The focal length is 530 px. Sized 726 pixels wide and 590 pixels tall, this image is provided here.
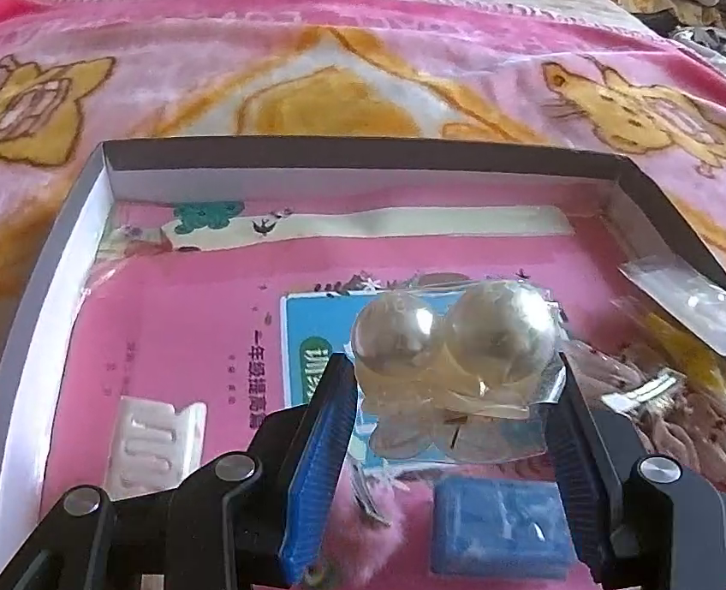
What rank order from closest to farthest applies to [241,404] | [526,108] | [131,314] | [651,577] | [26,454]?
[651,577], [26,454], [241,404], [131,314], [526,108]

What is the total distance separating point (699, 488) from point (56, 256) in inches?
8.91

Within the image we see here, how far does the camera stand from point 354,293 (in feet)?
0.762

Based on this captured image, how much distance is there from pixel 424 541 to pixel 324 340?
0.089 metres

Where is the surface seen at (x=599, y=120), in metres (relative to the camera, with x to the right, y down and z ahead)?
(0.195, -0.145, 0.390)

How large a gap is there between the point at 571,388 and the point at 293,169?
20.4 centimetres

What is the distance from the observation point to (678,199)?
12.64 inches

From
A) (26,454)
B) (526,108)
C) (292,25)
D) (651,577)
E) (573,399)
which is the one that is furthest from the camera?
(292,25)

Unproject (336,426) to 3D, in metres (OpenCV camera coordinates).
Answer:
(-0.006, 0.027, 0.106)

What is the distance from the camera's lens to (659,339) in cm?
20.0

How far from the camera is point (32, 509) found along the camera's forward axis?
146 millimetres

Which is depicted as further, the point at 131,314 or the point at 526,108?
the point at 526,108

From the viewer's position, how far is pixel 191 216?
0.262 m

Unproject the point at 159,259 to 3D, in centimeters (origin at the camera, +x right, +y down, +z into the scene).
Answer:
(-9.8, -1.5, 23.9)

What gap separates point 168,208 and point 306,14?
0.323m

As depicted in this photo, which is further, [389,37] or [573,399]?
[389,37]

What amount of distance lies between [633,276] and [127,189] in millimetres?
260

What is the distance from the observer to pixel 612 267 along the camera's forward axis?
26.4 cm

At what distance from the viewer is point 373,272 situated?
0.244 m

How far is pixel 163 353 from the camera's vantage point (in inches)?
8.02

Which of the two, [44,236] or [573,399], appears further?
[44,236]

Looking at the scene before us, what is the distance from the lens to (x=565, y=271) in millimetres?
259

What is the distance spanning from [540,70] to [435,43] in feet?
0.346
